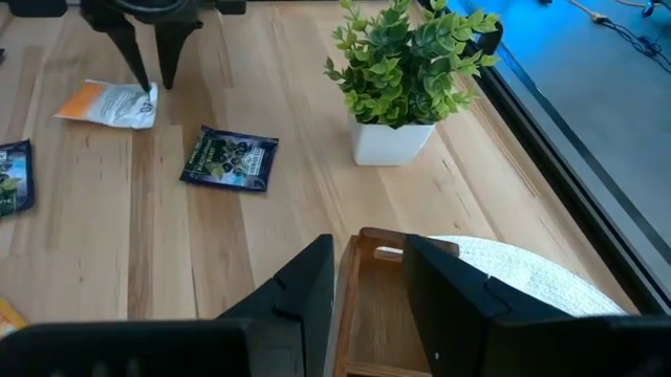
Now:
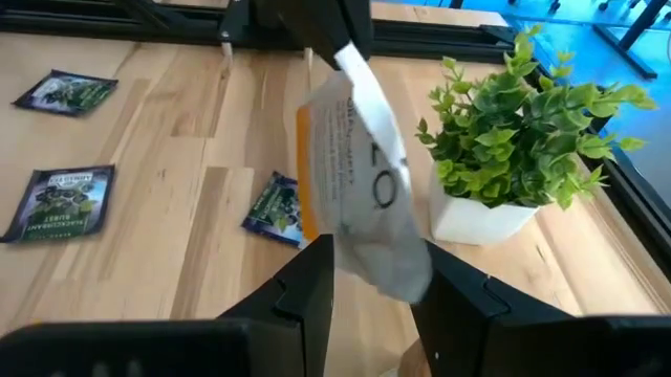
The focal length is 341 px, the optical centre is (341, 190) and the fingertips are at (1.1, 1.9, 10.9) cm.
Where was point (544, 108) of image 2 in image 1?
[423, 37]
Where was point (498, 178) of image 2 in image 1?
[397, 102]
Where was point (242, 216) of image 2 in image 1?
[179, 170]
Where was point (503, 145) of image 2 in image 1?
[393, 71]
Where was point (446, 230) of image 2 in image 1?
[365, 156]
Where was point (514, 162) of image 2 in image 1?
[406, 86]
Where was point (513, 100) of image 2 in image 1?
[399, 32]
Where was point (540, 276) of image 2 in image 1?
[446, 182]
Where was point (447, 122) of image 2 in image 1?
[351, 58]
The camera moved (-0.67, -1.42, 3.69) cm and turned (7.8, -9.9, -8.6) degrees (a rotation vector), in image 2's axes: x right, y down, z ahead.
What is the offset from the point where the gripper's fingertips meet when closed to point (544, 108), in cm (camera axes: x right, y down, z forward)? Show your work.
Match in image 1: (423, 37)
Lens distortion: small
Without the rotation = (423, 37) rotated by (-7.8, 9.9, 8.6) degrees = (502, 100)
Shift in x = 502 − 544 = -42 px
Pixels from centre = 502 − 341 = 161 px
Depth = (focal length × move right − pixels from centre × move ahead) / shift = (341 × (-0.67) − 161 × 3.69) / (-42) = (-228.47 − 594.09) / (-42) = -822.56 / (-42) = 19.6 cm
Right of the camera ≈ 11.8 cm
Down from the camera ≈ -4.8 cm
Offset = (right, down, depth) − fingertips = (11.8, -4.8, 19.6) − (1.1, 1.9, 10.9) = (10.7, -6.7, 8.7) cm
Between the fingers? no
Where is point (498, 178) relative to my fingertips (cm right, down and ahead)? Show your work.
Match in image 1: (397, 102)
Lens distortion: small
Without the rotation = (397, 102) rotated by (-7.8, 9.9, 8.6) degrees = (467, 161)
Shift in x = 467 − 498 = -31 px
Pixels from centre = 467 − 341 = 126 px
Depth = (focal length × move right − pixels from centre × move ahead) / shift = (341 × (-0.67) − 126 × 3.69) / (-31) = (-228.47 − 464.94) / (-31) = -693.41 / (-31) = 22.4 cm
Right of the camera = (x − centre x) × depth / focal length = (498 − 341) × 22.4 / 341 = 10.3 cm
Down from the camera = (y − centre y) × depth / focal length = (178 − 190) × 22.4 / 341 = -0.8 cm
Offset = (right, down, depth) − fingertips = (10.3, -0.8, 22.4) − (1.1, 1.9, 10.9) = (9.2, -2.7, 11.5) cm
Between the fingers? no
